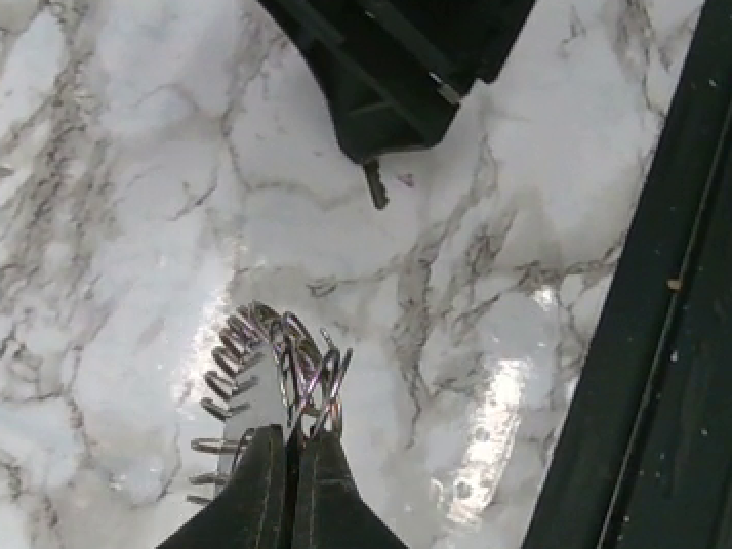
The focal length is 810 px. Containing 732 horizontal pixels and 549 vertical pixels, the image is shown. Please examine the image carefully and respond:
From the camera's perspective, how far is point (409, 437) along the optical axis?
34.4 cm

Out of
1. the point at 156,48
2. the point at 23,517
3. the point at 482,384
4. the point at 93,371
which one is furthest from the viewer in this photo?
the point at 156,48

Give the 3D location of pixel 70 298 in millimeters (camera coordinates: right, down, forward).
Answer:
(-127, 10, 342)

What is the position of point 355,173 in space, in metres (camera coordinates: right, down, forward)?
(-0.005, -0.047, 0.386)

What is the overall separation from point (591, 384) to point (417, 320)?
86 millimetres

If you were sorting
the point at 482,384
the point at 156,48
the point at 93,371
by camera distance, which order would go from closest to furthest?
the point at 93,371 < the point at 482,384 < the point at 156,48

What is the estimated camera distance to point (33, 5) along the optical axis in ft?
1.279

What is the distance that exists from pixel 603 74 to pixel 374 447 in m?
0.231

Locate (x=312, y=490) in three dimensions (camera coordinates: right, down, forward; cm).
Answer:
(-0.7, 3.0, 10.8)

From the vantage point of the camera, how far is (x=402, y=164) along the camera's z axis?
0.391 meters

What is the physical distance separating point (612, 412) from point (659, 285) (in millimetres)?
70

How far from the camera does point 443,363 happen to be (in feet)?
1.178

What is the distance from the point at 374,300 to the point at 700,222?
0.174m

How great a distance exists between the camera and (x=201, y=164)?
14.74 inches

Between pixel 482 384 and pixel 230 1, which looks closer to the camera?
pixel 482 384

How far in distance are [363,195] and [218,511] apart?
0.952ft

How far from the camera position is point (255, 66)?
1.304 ft

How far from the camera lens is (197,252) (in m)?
0.359

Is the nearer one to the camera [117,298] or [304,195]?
[117,298]

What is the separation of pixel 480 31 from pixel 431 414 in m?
0.158

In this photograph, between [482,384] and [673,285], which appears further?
[673,285]

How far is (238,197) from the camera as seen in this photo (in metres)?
0.371

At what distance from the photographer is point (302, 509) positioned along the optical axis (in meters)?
0.101
